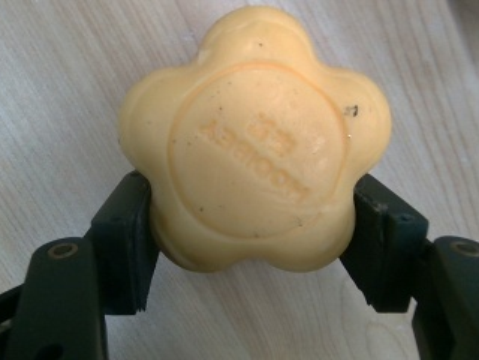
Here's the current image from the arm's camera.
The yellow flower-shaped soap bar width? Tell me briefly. Somewhere near 0.061 m.
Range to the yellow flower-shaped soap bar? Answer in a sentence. I'd say 0.067 m.
